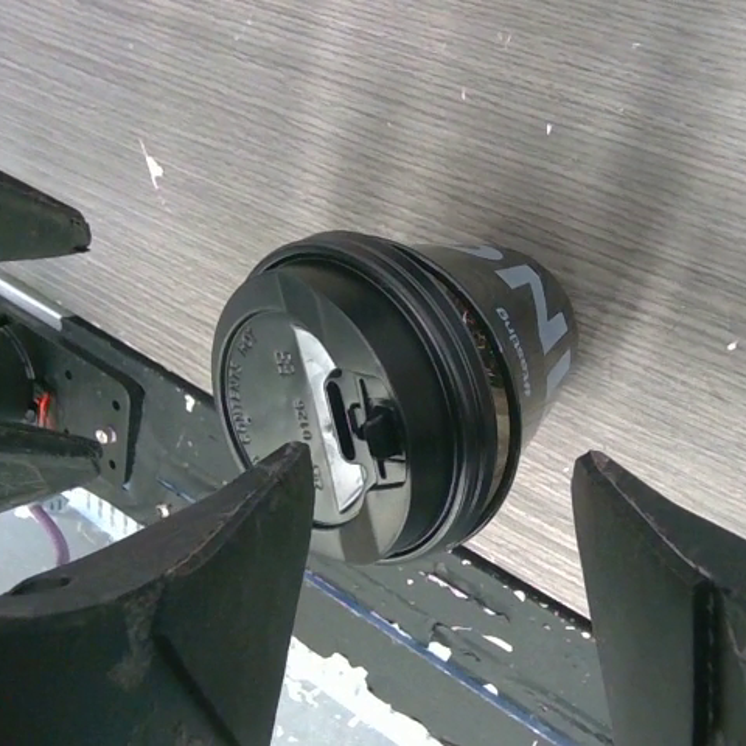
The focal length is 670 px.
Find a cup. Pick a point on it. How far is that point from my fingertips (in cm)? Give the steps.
Where the fingertips would meet: pixel (441, 463), depth ≈ 14.9 cm
Cup: pixel (383, 389), depth ≈ 14.6 cm
Ahead = object depth - fingertip depth = 14.6 - 14.9 = -0.3 cm
Right of the fingertips ≈ -1.3 cm
Down from the fingertips ≈ -1.6 cm
Distance = √(ahead² + right² + down²) = √((-0.3)² + (-1.3)² + (-1.6)²) = 2.1 cm
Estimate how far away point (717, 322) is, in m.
0.221
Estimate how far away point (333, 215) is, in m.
0.279
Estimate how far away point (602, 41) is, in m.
0.213
